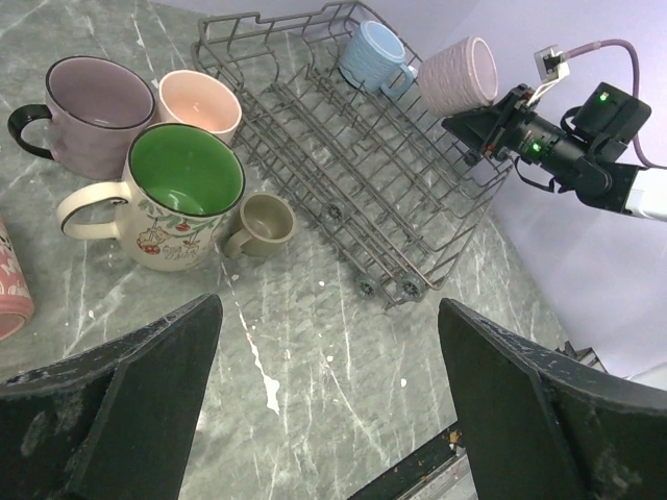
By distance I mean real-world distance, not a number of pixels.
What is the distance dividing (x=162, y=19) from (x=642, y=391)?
0.699 meters

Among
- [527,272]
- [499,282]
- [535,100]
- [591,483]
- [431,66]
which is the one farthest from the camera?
[527,272]

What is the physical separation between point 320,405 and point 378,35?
0.623 metres

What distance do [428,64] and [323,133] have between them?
0.614 ft

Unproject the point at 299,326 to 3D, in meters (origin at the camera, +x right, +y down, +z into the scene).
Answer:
(-0.037, 0.085, 0.469)

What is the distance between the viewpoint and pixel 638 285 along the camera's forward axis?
703mm

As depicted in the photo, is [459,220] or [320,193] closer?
[320,193]

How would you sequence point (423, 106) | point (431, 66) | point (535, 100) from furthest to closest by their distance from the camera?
point (423, 106) → point (431, 66) → point (535, 100)

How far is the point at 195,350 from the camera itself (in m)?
0.125

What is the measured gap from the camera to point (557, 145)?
1.782 feet

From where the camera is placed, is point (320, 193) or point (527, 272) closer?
point (320, 193)

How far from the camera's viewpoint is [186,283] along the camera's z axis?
1.385 feet

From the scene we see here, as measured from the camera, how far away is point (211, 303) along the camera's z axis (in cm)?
14.0

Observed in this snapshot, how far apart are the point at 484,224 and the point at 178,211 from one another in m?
0.616

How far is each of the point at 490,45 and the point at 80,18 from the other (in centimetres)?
73.5

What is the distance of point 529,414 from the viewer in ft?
0.275

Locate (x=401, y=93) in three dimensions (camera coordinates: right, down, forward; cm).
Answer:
(13.5, -31.0, 79.0)

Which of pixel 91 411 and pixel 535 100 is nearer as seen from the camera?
pixel 91 411

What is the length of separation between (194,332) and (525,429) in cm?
9.2

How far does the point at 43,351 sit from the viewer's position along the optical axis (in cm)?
33.2

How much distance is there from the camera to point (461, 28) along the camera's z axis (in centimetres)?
87.9

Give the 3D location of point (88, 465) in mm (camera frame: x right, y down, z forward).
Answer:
(-43, 37, 70)

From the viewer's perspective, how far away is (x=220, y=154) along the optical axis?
396mm
